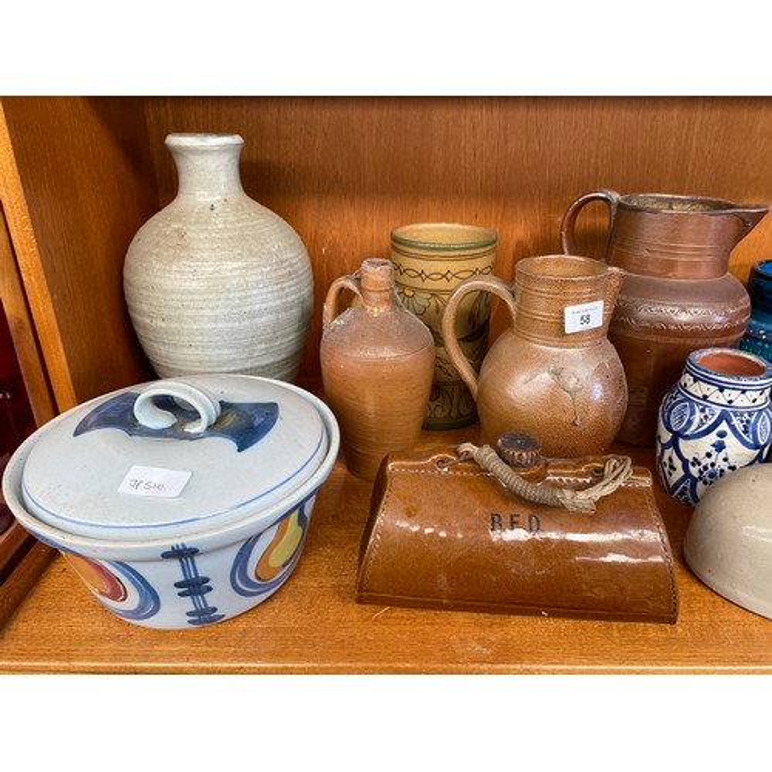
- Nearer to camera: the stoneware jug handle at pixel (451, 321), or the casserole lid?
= casserole lid
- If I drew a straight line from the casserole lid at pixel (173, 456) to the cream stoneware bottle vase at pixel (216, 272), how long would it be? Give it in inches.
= 8.8
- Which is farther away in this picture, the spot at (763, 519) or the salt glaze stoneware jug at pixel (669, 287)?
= salt glaze stoneware jug at pixel (669, 287)
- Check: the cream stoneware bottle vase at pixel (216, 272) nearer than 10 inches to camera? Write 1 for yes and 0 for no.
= 0
